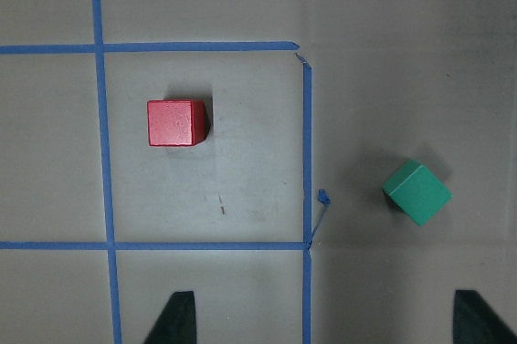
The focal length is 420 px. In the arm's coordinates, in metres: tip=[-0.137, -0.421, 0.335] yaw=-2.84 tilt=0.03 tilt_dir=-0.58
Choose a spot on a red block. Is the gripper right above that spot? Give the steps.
Red block: at (177, 122)
Where the gripper would land: (312, 169)
Gap right in the image ≈ -0.140 m
Gap up in the image ≈ 0.060 m
Image right, in the arm's axes = (cos(yaw), sin(yaw)) = (cos(-2.84), sin(-2.84)) = (-0.955, -0.297)
Image up, in the arm's axes = (-sin(yaw), cos(yaw)) = (0.297, -0.955)
Move = gap right × image right + gap up × image up = -0.140 × (-0.955, -0.297) + 0.060 × (0.297, -0.955) = (0.152, -0.016) m
Target = tip + move = (-0.137, -0.421) + (0.152, -0.016) = (0.015, -0.437) m
Distance to move = √(0.152² + (-0.016)²) = 0.153 m
Lined up (within 0.02 m)? 0.153 ≥ 0.02, so no
